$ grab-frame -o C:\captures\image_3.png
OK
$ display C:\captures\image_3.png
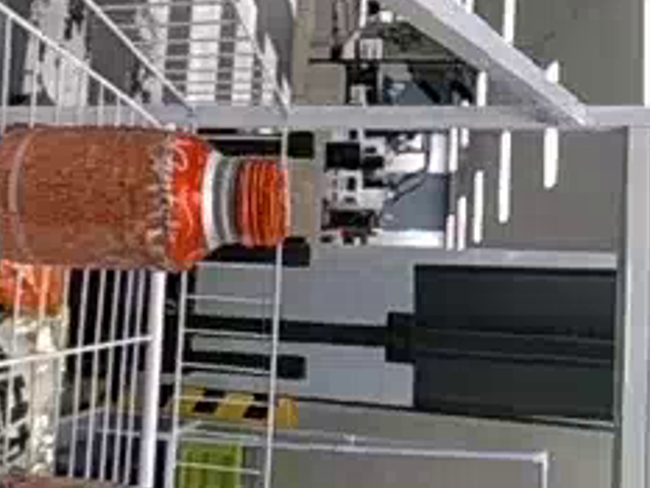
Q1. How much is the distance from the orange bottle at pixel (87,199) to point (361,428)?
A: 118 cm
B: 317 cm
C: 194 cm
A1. C: 194 cm

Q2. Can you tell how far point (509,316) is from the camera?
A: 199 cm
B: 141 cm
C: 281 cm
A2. B: 141 cm

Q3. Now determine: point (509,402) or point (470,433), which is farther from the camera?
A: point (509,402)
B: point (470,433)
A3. B: point (470,433)

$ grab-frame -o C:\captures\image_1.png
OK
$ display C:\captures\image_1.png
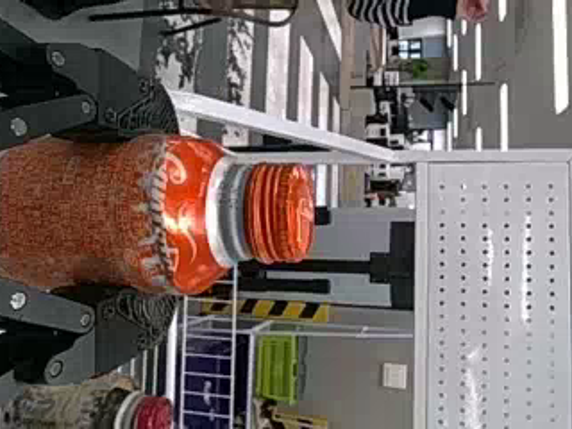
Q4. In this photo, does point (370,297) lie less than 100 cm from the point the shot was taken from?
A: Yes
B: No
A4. B: No

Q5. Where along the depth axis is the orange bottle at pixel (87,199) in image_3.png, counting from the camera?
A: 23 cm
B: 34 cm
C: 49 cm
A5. A: 23 cm

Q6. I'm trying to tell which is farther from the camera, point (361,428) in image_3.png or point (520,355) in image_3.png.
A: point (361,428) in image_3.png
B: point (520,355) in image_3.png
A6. A: point (361,428) in image_3.png

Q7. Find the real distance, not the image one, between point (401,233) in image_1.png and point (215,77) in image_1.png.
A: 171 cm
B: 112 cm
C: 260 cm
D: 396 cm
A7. A: 171 cm

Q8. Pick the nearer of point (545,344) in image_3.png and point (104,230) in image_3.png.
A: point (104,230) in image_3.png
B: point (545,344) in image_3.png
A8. A: point (104,230) in image_3.png

